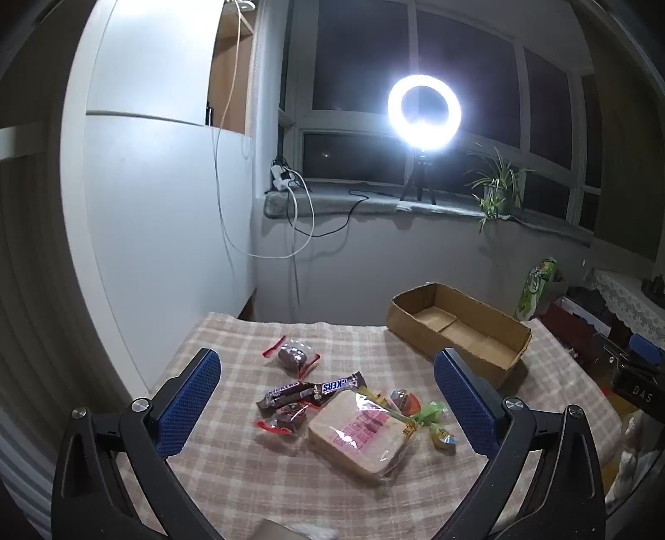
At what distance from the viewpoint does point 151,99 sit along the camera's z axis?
0.771 feet

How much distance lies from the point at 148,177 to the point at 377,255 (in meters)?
0.70

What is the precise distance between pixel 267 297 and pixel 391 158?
3.689 feet

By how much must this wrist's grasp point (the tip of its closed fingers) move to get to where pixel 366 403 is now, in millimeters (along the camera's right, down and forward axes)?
(47, 117, 145)

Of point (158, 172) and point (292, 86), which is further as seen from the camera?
point (292, 86)

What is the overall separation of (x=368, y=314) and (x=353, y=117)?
1.13m

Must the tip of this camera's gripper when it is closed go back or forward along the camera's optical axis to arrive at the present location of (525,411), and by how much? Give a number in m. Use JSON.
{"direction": "back", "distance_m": 0.075}

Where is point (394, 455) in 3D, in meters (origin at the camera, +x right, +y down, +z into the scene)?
(0.070, 0.186, 0.212)

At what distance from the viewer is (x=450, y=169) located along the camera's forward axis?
1387 mm

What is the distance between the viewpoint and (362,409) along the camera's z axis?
267mm

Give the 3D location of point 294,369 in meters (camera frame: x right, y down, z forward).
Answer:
(-0.049, 0.141, 0.363)

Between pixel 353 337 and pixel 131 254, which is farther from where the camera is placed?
pixel 353 337

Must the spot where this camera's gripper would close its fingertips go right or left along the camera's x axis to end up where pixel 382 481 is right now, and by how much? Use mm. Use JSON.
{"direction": "right", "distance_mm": 60}

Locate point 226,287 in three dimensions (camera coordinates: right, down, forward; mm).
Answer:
(-262, 30, 622)

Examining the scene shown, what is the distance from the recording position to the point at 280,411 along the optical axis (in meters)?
0.27

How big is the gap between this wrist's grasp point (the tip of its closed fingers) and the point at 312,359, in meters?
0.26

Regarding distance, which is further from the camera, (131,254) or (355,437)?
(131,254)

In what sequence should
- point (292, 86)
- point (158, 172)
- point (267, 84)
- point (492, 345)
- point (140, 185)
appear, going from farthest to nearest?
point (292, 86) → point (267, 84) → point (492, 345) → point (158, 172) → point (140, 185)

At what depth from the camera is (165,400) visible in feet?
0.22

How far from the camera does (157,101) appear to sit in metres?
0.25

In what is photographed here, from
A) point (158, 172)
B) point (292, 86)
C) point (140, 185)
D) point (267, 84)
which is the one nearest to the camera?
point (140, 185)

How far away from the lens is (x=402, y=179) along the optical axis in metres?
1.47

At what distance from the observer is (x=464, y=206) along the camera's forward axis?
0.90 meters

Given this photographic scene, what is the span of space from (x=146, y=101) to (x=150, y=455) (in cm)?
40.5

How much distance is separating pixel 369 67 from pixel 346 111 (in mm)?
350

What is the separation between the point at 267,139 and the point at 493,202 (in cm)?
81.3

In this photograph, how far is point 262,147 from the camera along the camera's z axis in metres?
0.77
